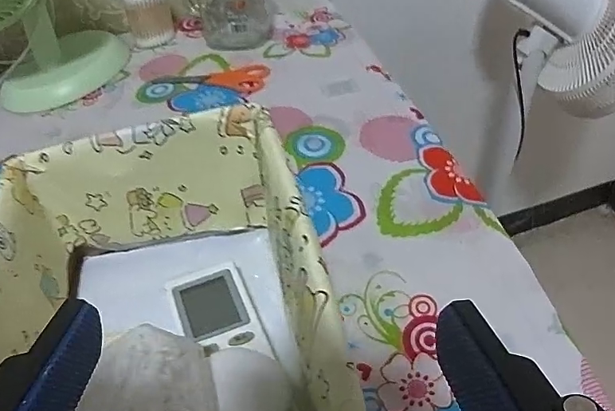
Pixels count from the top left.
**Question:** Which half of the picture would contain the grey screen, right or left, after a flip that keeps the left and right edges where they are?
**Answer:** left

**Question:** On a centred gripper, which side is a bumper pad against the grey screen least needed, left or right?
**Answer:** right

